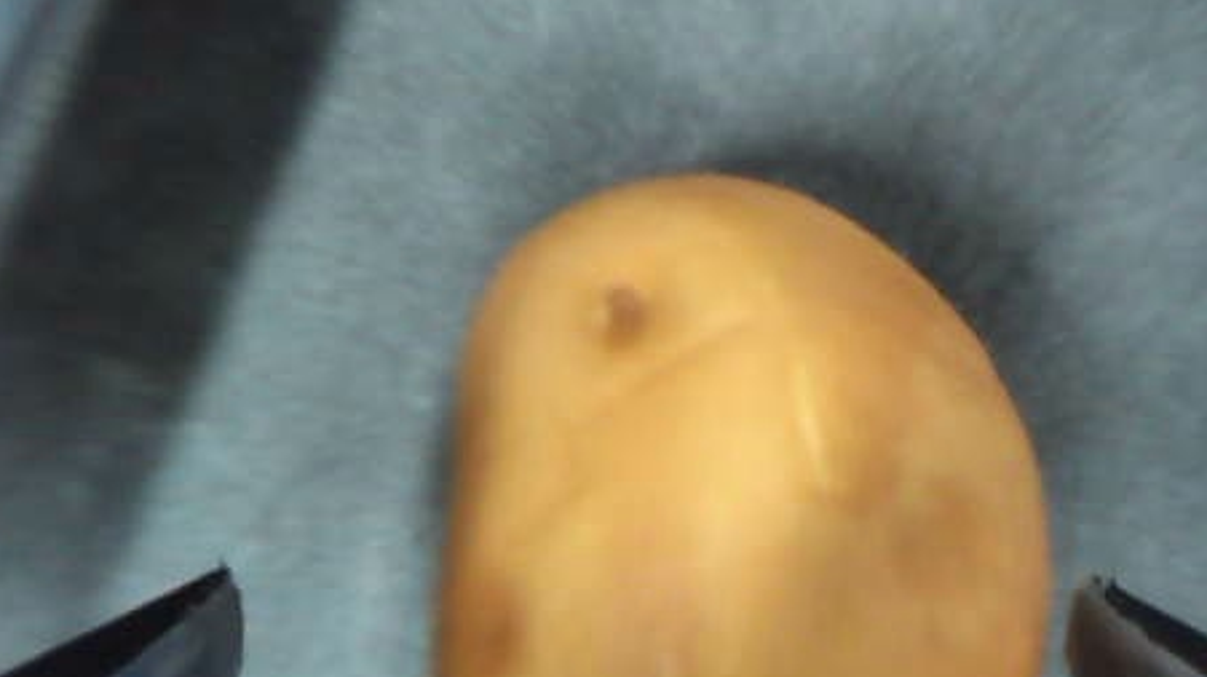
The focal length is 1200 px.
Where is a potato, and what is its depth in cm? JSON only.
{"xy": [748, 568], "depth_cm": 10.2}
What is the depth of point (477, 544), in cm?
11.8
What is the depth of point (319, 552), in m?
0.161
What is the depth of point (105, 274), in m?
0.164
